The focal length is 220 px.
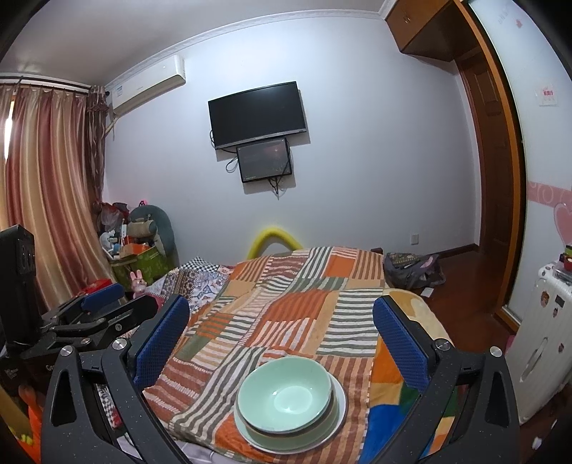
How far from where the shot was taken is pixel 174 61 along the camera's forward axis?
1323mm

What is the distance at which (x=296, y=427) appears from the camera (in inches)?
7.97

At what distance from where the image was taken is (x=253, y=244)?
71.93 inches

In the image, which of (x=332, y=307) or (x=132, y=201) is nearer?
(x=332, y=307)

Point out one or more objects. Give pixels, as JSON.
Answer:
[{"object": "white suitcase", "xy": [547, 343]}]

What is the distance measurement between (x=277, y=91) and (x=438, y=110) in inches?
58.21

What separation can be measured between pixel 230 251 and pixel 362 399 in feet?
5.66

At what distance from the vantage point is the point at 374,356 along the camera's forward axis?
366mm

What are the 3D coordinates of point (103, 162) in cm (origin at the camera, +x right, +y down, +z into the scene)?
(-186.0, -79.5, 167.2)

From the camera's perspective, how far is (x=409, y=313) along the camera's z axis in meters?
0.46

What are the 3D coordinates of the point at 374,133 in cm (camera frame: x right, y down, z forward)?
(76.2, -84.4, 152.9)

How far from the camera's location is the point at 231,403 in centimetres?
33.4

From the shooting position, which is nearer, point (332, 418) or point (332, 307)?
point (332, 418)

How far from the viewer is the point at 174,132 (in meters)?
1.65

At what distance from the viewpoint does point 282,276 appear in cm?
87.7

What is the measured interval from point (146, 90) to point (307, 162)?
1664 mm

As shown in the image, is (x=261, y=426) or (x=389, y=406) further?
(x=389, y=406)

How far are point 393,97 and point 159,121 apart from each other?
2.09 metres
